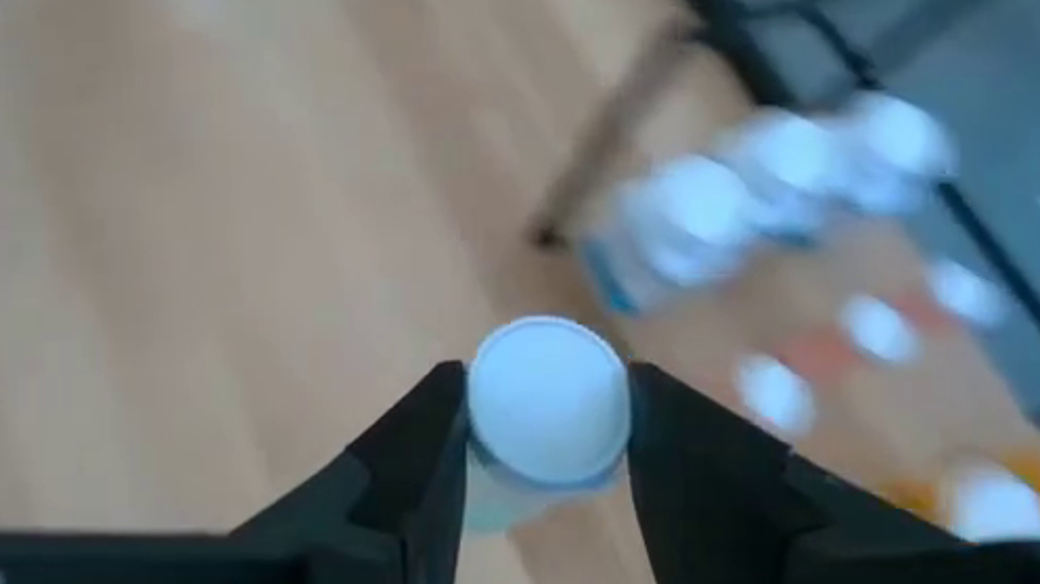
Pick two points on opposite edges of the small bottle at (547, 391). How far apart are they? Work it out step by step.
Actual size ≈ 2.8 cm
Endpoints: (546, 506), (549, 316)
Apparent size = sqrt((549 - 546)^2 + (506 - 316)^2) = 190 px
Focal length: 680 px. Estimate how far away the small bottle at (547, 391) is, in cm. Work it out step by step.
Depth = focal length * actual size / apparent size = 680 * 2.8 / 190 = 10.0 cm
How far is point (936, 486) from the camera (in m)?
0.30
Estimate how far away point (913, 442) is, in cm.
35.0
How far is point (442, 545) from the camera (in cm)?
8.2
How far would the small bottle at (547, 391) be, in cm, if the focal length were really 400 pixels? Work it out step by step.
Depth = focal length * actual size / apparent size = 400 * 2.8 / 190 = 5.9 cm
